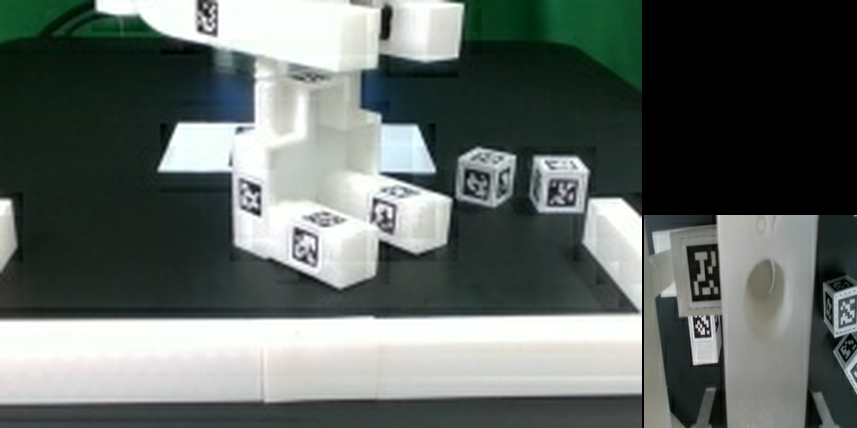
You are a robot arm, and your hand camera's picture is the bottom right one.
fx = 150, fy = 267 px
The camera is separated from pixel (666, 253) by 0.108 meters.
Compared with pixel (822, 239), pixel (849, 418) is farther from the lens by 0.049 meters.
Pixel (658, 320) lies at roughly 0.211 meters from the camera.
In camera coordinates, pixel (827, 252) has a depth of 0.186 meters.
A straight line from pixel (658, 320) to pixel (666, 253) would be 0.127 meters long.
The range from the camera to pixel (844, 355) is 0.193 meters.
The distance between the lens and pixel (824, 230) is 0.181 meters.
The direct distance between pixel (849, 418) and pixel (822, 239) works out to 0.163 meters.
